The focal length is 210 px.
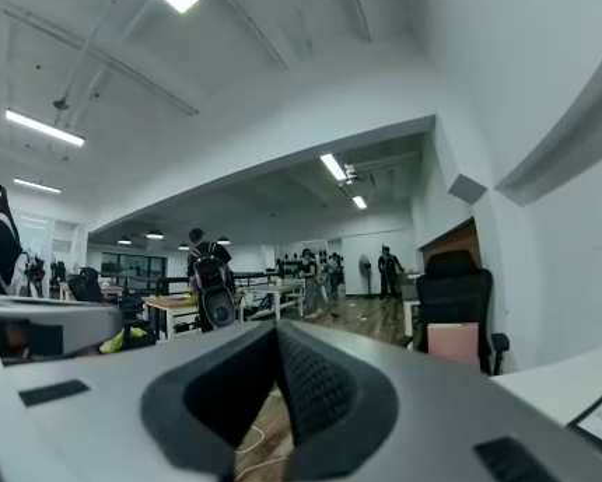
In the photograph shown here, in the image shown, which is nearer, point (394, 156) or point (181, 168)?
point (181, 168)

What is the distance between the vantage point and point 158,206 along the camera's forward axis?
9.477 feet

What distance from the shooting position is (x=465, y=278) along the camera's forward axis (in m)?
1.237

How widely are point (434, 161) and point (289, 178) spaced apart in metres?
2.977

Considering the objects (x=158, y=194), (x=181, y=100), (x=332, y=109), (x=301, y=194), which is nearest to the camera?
(x=332, y=109)

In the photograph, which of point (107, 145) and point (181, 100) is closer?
point (181, 100)

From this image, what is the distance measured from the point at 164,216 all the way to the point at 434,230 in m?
6.623

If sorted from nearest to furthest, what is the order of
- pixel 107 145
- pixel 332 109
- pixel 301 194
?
pixel 332 109 < pixel 107 145 < pixel 301 194

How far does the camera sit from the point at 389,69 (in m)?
1.429

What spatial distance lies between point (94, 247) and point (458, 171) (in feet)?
26.861

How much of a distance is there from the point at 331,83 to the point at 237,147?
1175mm

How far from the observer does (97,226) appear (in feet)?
13.016

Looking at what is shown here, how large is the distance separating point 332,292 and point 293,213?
241.4 cm

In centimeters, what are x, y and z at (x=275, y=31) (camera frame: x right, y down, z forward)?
(-18.3, -192.5, 138.8)

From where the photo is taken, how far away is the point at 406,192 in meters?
5.185

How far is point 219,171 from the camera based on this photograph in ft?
7.086

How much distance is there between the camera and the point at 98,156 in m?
3.266

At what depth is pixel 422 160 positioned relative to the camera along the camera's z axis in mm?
3141

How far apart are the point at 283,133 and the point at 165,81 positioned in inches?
74.43

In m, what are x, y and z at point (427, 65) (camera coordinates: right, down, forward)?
(1.115, -1.411, 1.289)

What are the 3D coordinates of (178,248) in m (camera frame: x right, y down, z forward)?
(-3.342, 0.275, 5.214)

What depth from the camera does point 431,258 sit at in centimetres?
141.7

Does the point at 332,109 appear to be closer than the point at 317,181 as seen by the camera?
Yes
